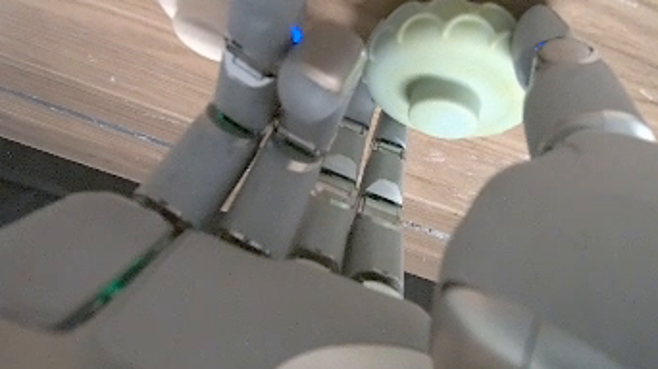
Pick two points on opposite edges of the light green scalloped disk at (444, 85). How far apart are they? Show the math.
Real span ≈ 4.1 cm
Edges: (434, 1), (451, 138)
Span in the image = √((451 - 434)² + (138 - 1)²) = 138 px
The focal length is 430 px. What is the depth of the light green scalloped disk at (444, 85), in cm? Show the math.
Distance from the camera = focal length · real span / span in the image = 430 · 4.1 / 138 = 12.8 cm
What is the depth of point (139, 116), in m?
0.34
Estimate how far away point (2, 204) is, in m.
0.60
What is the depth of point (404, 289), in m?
0.63
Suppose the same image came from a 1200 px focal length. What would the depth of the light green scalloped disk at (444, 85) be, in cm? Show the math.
Distance from the camera = focal length · real span / span in the image = 1200 · 4.1 / 138 = 35.7 cm
